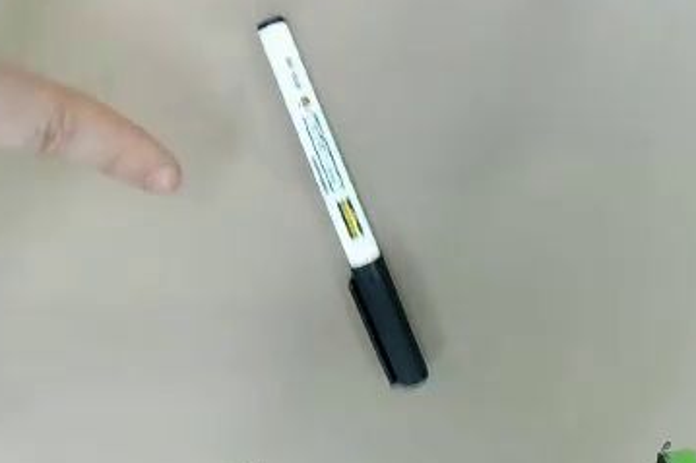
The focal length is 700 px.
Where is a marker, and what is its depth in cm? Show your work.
Position in the image: (371, 285)
Opposite edges: (267, 22), (410, 384)
Apparent size = √((410 − 267)² + (384 − 22)²) = 389 px
Real size ≈ 13.8 cm
Distance = focal length × real size ÷ apparent size = 700 × 13.8 ÷ 389 = 24.8 cm
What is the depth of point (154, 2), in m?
0.225
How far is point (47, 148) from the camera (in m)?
0.154
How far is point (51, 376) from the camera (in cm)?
28.2
